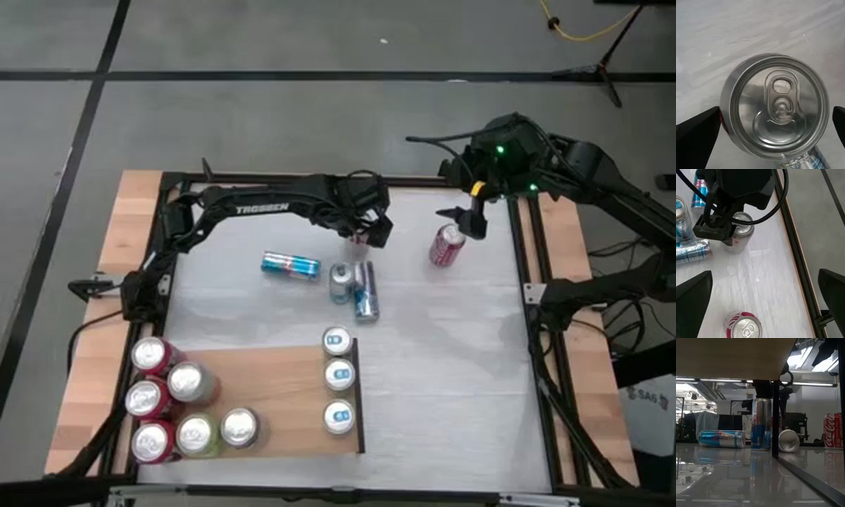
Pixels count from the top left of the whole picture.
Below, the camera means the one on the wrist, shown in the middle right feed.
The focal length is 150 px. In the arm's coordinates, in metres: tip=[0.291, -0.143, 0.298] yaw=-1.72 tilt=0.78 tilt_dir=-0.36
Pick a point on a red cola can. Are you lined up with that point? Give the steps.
Red cola can: at (743, 328)
Spot straight below the gripper: (730, 306)
Gap right in the picture ~ 0.014 m
Gap up in the picture ~ -0.042 m
Picture right, in the arm's axes = (cos(yaw), sin(yaw)) = (cos(-1.72), sin(-1.72)) = (-0.149, -0.989)
Picture up, in the arm's axes = (-sin(yaw), cos(yaw)) = (0.989, -0.149)
Move = gap right * picture right + gap up * picture up = 0.014 * (-0.149, -0.989) + (-0.042) * (0.989, -0.149) = (-0.044, -0.008) m
Target = tip + move = (0.291, -0.143) + (-0.044, -0.008) = (0.247, -0.151) m
Length of the move = sqrt((-0.044)**2 + (-0.008)**2) = 0.045 m
Lined up (within 0.02 m)? 0.045 >= 0.02, so no
